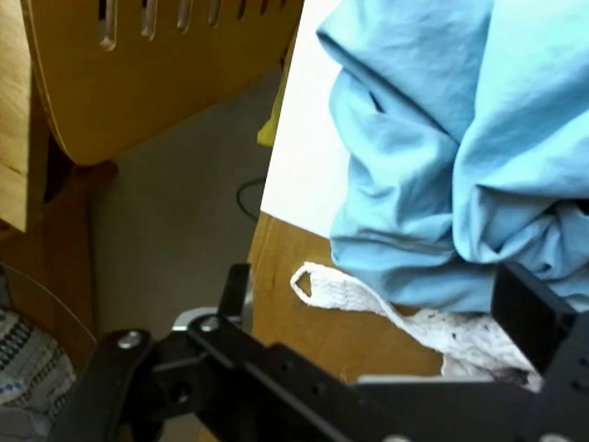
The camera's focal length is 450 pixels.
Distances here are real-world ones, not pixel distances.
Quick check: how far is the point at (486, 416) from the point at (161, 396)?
roughly 75 millimeters
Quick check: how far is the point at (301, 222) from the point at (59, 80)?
roughly 208 millimeters
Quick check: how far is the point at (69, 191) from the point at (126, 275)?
roughly 483 millimeters
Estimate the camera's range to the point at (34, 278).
roughly 1367 millimeters
